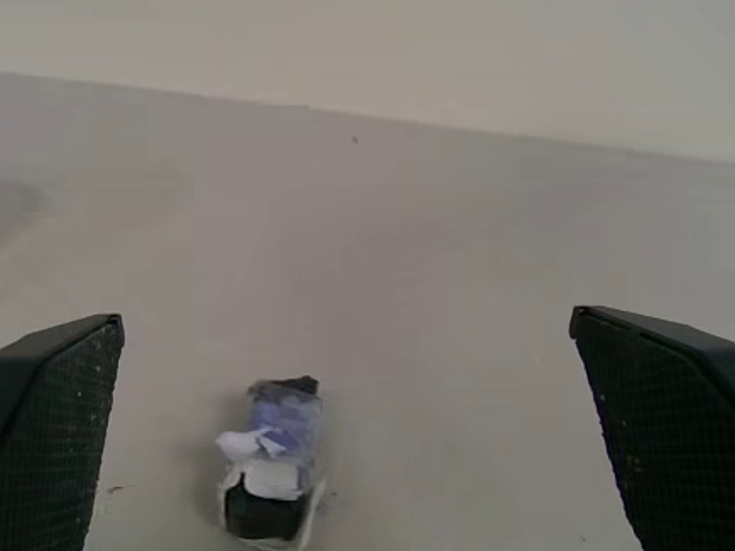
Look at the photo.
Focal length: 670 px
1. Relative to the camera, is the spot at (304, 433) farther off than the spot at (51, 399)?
yes
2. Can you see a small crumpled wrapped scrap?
yes
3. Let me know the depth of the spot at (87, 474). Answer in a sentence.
The spot at (87, 474) appears at a camera distance of 8.3cm.
